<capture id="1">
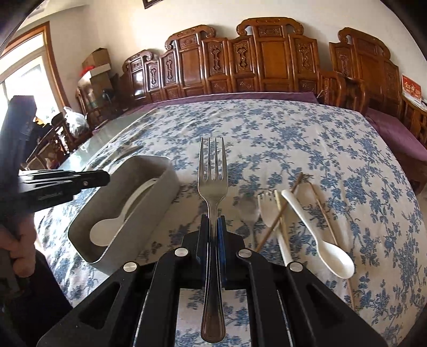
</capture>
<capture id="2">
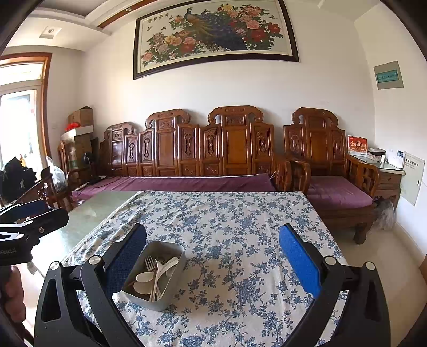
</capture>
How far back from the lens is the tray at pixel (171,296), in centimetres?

32.2

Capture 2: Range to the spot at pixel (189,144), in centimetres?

158.3

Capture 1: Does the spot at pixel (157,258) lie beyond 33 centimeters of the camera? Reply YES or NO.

NO

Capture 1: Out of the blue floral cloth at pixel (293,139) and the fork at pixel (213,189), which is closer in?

fork

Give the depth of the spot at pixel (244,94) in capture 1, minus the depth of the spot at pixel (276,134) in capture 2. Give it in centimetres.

-38.3

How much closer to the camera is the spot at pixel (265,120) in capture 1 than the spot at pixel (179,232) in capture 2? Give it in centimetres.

17.0

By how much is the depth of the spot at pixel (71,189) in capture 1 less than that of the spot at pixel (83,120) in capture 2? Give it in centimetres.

148.6

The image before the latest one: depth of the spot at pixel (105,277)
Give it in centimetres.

17.6

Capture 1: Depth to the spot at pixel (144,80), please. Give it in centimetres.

144.8

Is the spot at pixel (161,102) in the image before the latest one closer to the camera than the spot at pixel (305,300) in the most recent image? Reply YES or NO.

NO

